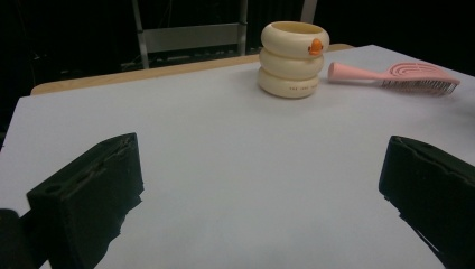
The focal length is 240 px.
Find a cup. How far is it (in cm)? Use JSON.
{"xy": [296, 40], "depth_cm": 33.5}
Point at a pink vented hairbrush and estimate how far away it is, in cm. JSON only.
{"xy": [409, 76], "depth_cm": 42.1}
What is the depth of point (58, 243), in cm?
5.8
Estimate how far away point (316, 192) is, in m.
0.236
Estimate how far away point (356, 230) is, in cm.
20.4
